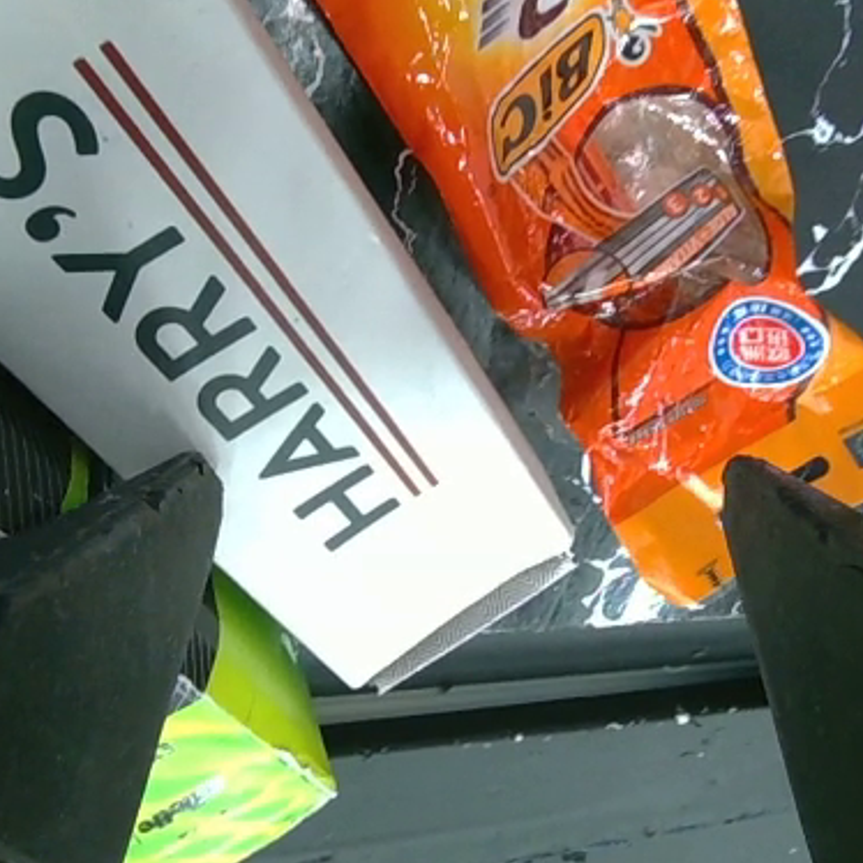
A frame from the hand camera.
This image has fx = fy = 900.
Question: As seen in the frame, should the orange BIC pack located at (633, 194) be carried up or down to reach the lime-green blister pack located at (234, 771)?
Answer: down

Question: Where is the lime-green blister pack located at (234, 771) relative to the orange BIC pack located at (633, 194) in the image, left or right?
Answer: left

